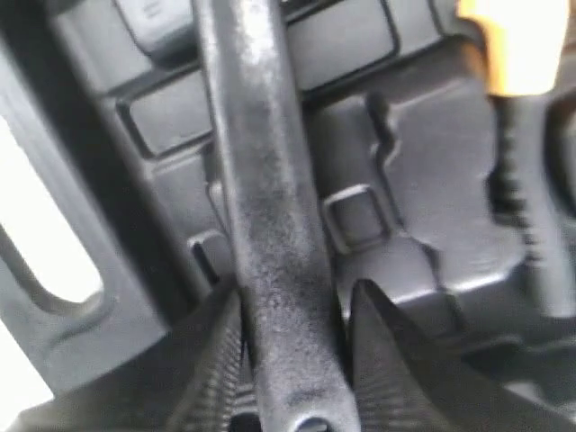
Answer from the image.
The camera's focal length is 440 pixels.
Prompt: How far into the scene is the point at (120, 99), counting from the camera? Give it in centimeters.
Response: Estimated at 12.3 centimeters.

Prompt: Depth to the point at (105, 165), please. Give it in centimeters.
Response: The camera is 12.3 centimeters from the point at (105, 165).

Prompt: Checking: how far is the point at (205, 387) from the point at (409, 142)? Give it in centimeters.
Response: Straight line: 7.3 centimeters.

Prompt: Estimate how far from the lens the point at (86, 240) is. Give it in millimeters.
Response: 123 millimeters.

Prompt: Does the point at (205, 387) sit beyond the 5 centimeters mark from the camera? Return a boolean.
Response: True

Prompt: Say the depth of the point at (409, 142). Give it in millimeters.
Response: The point at (409, 142) sits about 108 millimeters away.

